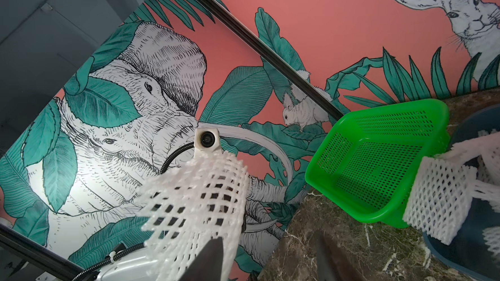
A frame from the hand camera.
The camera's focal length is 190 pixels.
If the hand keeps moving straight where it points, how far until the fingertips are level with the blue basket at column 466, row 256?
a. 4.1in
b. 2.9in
a.
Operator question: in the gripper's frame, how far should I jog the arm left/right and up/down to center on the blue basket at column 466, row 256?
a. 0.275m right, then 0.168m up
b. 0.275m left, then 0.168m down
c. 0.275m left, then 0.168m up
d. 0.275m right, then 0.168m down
d.
